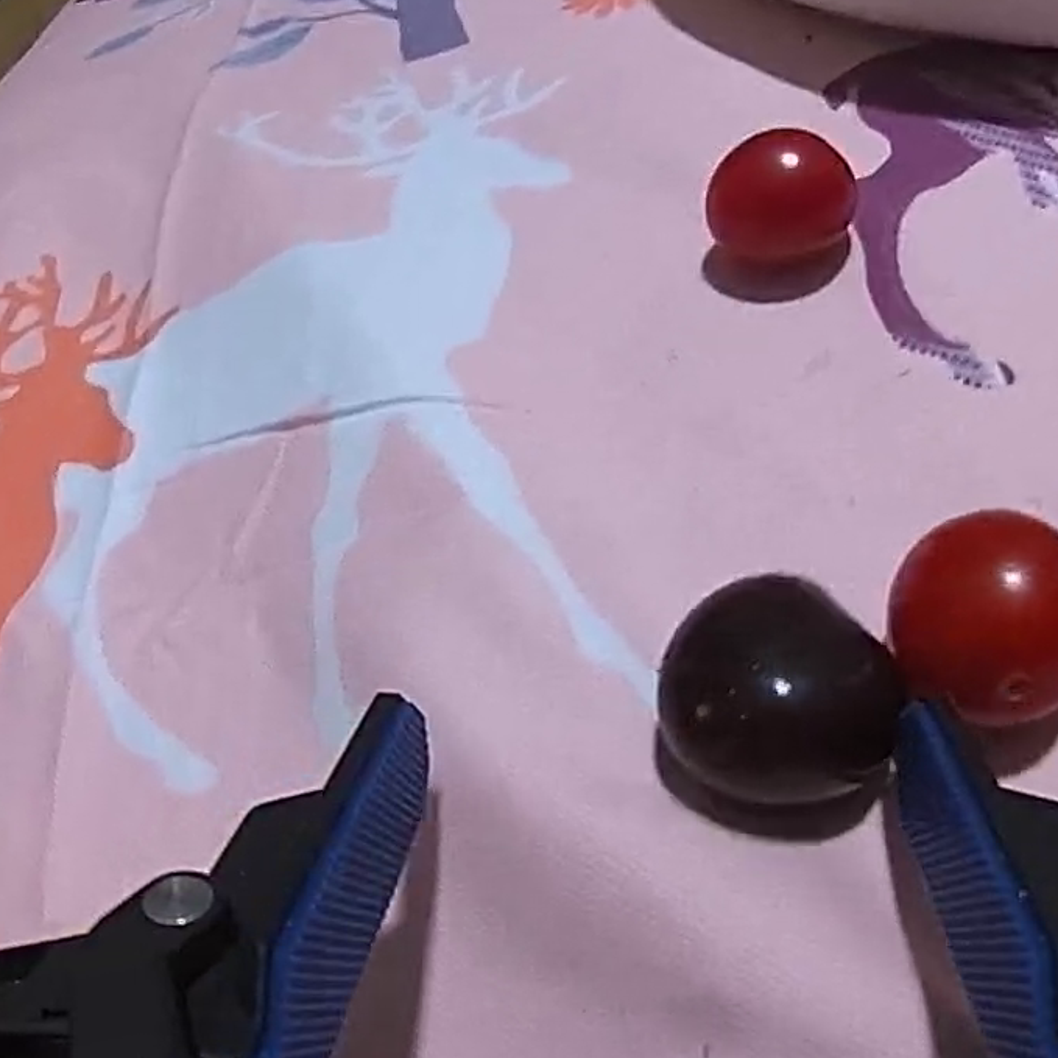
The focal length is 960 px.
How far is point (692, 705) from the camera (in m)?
0.116
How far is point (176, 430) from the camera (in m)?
0.197
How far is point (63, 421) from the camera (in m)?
0.205
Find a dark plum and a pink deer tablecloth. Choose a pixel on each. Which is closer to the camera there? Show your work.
Dark plum: at (778, 709), depth ≈ 11.3 cm
Pink deer tablecloth: at (362, 543), depth ≈ 16.6 cm
Compare the depths: 11.3 < 16.6
Answer: dark plum
